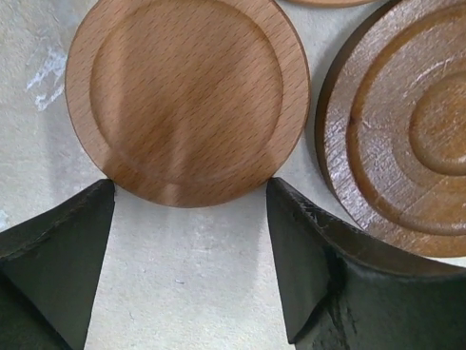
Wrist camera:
Query: Is the target, the grooved coaster seen at x=435, y=112, left or right of where the fingers are?
Result: right
Query: State the distance between the gripper fingertips and the light brown coaster seen at x=186, y=84. Answer in cm. A rough figure will do.
Result: 4
